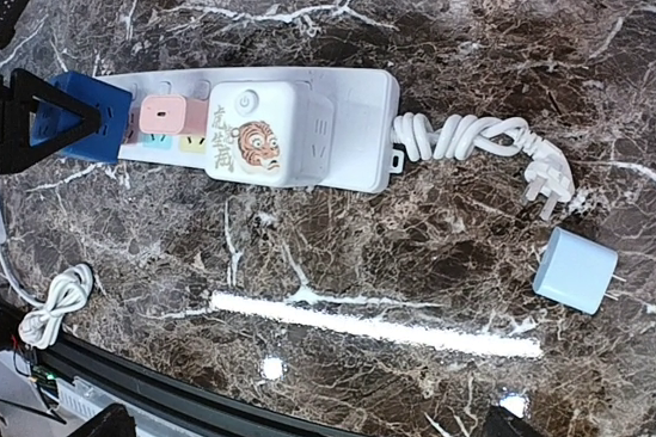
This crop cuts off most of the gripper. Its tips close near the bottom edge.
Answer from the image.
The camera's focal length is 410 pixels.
Estimate the distance from the camera to the pink plug seen at (166, 114). A rough figure will do. Tell me briefly.
=> It's 26 centimetres away.
Estimate how far the dark blue cube adapter seen at (99, 148) sits to the left or right of the gripper tips. A rough figure will do. Reply in plain English.
=> Roughly 16 centimetres to the left for the dark blue cube adapter seen at (99, 148).
Side of the tiger with respect to the end effector: left or right? Tell me briefly.
=> Left, no doubt.
Given the gripper's current pointing direction, how far ahead of the fingertips is the small pale blue cube-shaped plug seen at (575, 274)? A rough figure will do. Tell me briefly.
=> Approximately 11 centimetres.
how much to move the arm left or right and up or down so it lines up with the pink plug seen at (166, 114)
A rough figure will do. Reply in plain English.
=> Needs 10 centimetres to the left and 5 centimetres up to point at the pink plug seen at (166, 114).
Does the TCP fall short of the tiger after 20 centimetres along its heading?
=> no
wrist camera: gripper needs up or down to point at the tiger? Tell me briefly.
=> That's a move up.
